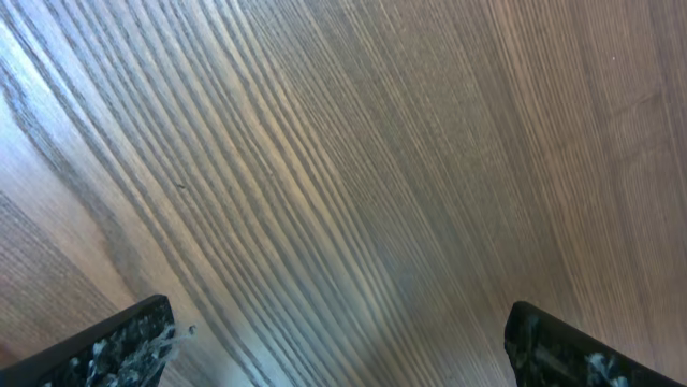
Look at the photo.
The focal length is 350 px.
(1) For this image, determine the depth of the spot at pixel (x=624, y=350). Give it in inches.
Solution: 11.9 inches
(2) From the camera, how far is the spot at pixel (x=112, y=355), in inches?
Solution: 2.8 inches
(3) Nearer to camera: the spot at pixel (x=654, y=66), or the spot at pixel (x=350, y=91)?
Solution: the spot at pixel (x=350, y=91)
(4) Tell me whether the spot at pixel (x=439, y=213) is closer to the camera than the spot at pixel (x=77, y=210). Reply YES or NO.
Solution: NO
(5) Less than 20 inches between the lens and the spot at pixel (x=663, y=281)? Reply YES or NO.
Solution: YES
(6) Checking: how far is the spot at pixel (x=77, y=210) from the spot at pixel (x=624, y=350), in inches?
Solution: 16.7 inches
(7) How far is the spot at pixel (x=663, y=281) to the spot at pixel (x=350, y=91), in inches?
Solution: 12.1 inches
(8) The spot at pixel (x=439, y=213) from the spot at pixel (x=654, y=66), distance, in inches?
Solution: 6.8 inches
